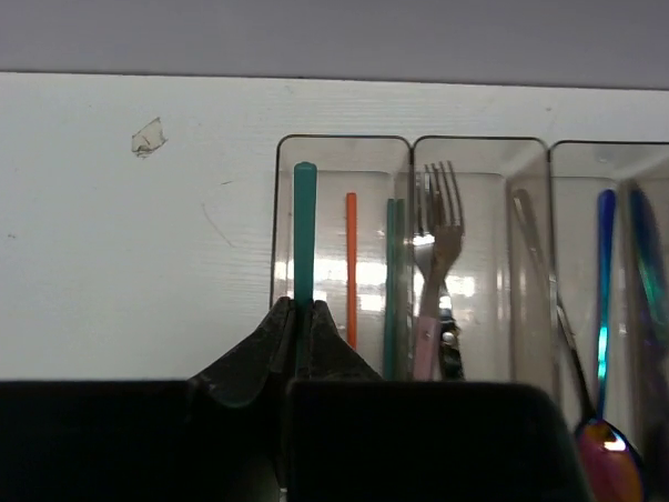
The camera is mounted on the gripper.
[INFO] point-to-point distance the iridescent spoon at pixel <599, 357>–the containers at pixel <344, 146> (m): 0.220
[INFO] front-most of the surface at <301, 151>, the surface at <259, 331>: surface at <259, 331>
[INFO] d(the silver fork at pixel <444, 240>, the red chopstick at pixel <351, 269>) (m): 0.066
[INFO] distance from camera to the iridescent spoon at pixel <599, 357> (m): 0.295
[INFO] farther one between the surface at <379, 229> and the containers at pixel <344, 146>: surface at <379, 229>
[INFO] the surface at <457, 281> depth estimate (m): 0.304
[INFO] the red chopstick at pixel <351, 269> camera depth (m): 0.305
